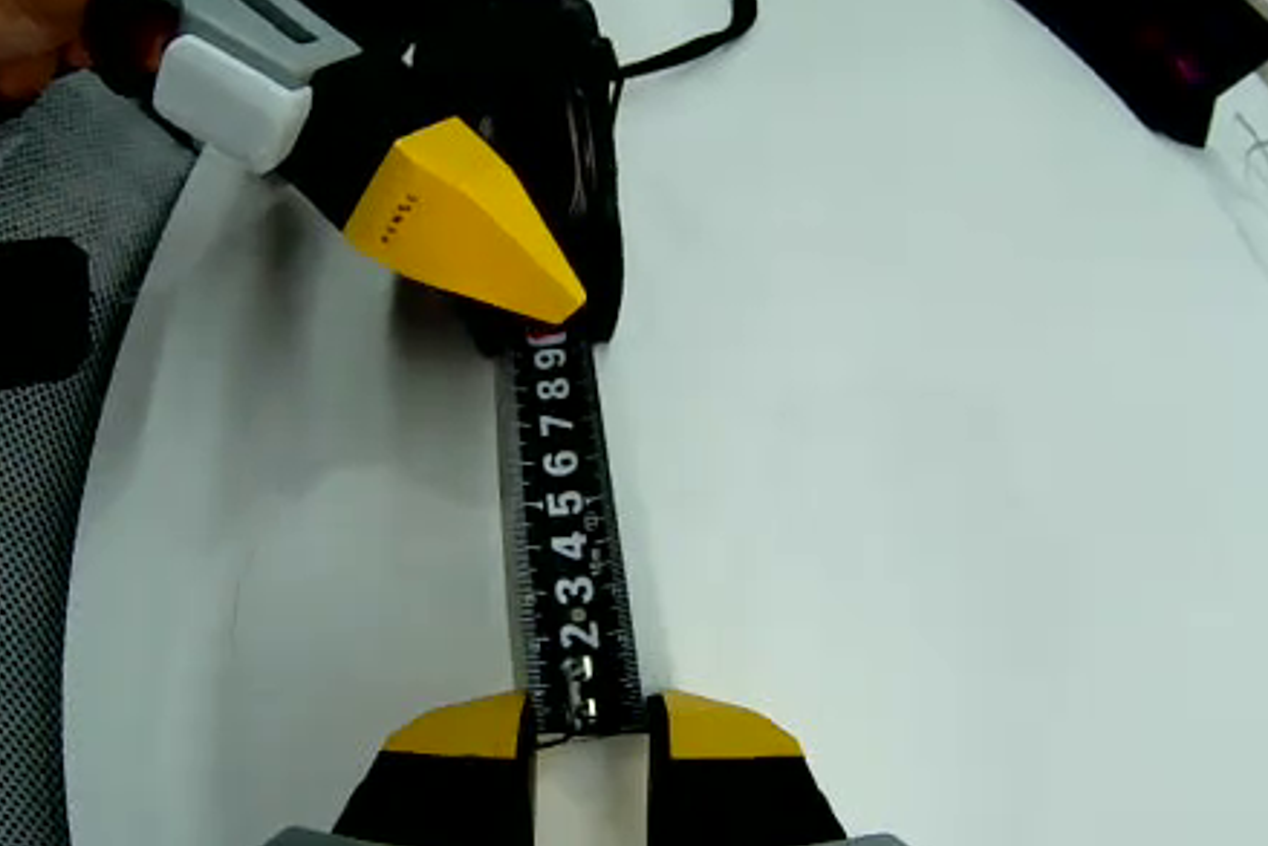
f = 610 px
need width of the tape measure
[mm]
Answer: 22 millimeters.
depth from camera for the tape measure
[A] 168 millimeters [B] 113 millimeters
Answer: B
